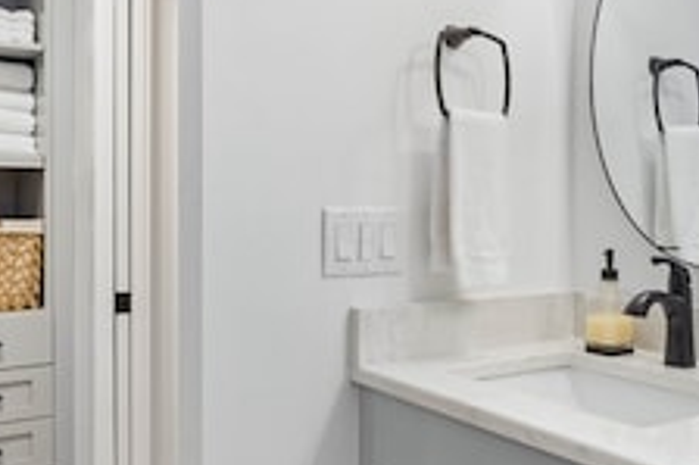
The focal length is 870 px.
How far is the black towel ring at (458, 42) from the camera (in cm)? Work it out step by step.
Edges: (449, 24), (449, 119)
Real size ≈ 18.2 cm
Apparent size = 119 - 24 = 95 px
Depth = focal length * real size / apparent size = 870 * 18.2 / 95 = 166.7 cm
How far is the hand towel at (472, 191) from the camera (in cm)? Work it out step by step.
Edges: (474, 110), (478, 296)
Real size ≈ 35.2 cm
Apparent size = sqrt((478 - 474)^2 + (296 - 110)^2) = 186 px
Depth = focal length * real size / apparent size = 870 * 35.2 / 186 = 164.6 cm
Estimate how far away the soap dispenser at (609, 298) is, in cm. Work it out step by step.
Edges: (610, 248), (610, 356)
Real size ≈ 20.8 cm
Apparent size = 356 - 248 = 108 px
Depth = focal length * real size / apparent size = 870 * 20.8 / 108 = 167.6 cm
